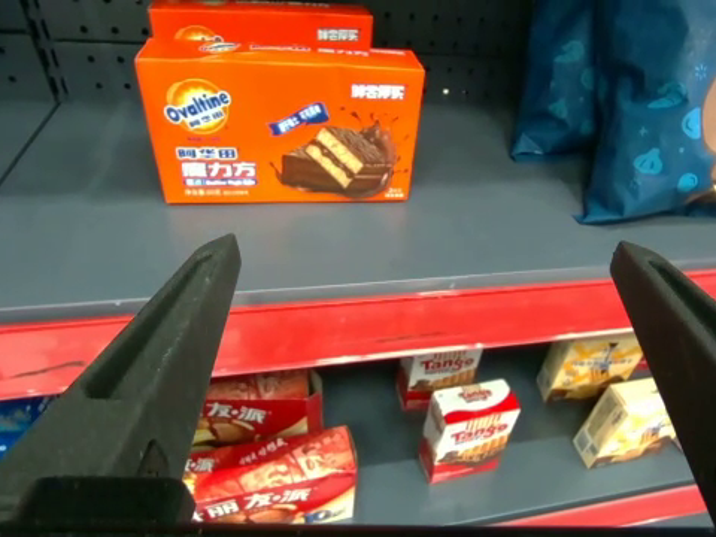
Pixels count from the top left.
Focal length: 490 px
Q: Is point (406, 410) or point (689, 152) the nearer one?
A: Pretty sure it's point (689, 152).
Q: What depth does the camera see point (421, 413) at in centimetres?
A: Roughly 69.7 centimeters.
Q: Is point (637, 225) more in the foreground than point (713, 349)?
A: No
